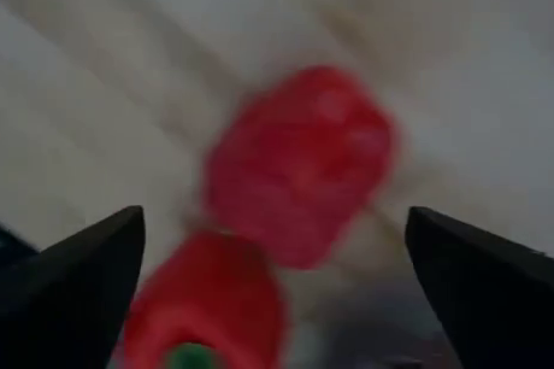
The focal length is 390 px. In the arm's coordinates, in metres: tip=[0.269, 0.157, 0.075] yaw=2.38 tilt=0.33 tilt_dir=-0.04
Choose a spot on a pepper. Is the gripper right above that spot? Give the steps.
Pepper: at (300, 164)
Where the gripper would land: (296, 159)
Offset right in the picture ≈ 0.001 m
Offset up in the picture ≈ -0.001 m
Picture right, in the arm's axes = (cos(yaw), sin(yaw)) = (cos(2.38), sin(2.38)) = (-0.724, 0.690)
Picture up, in the arm's axes = (-sin(yaw), cos(yaw)) = (-0.690, -0.724)
Move = offset right × picture right + offset up × picture up = 0.001 × (-0.724, 0.690) + (-0.001) × (-0.690, -0.724) = (0.000, 0.001) m
New position = tip + move = (0.269, 0.157) + (0.000, 0.001) = (0.269, 0.158) m
Distance to move = √(0.000² + 0.001²) = 0.001 m
Lined up (within 0.02 m)? 0.001 < 0.02, so yes
